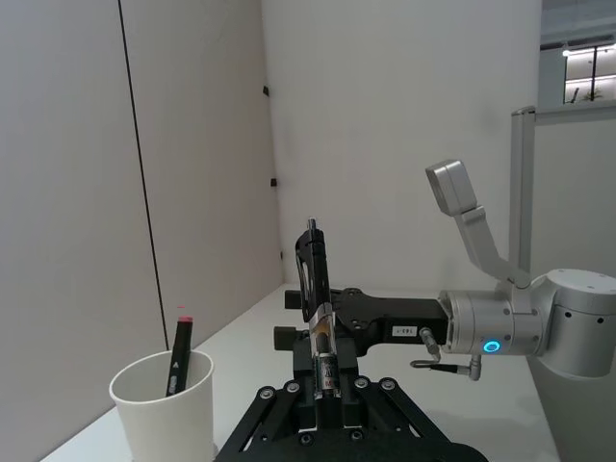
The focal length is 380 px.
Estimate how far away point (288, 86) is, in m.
0.866
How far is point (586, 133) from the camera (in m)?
0.643
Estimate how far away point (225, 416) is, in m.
0.450
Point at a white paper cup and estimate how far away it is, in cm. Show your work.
Pixel: (166, 428)
Endpoints: (117, 407), (212, 406)
Apparent size = √((212 − 117)² + (407 − 406)²) = 95 px
Actual size ≈ 7.9 cm
Distance from the camera = focal length × actual size ÷ apparent size = 380 × 7.9 ÷ 95 = 31.6 cm
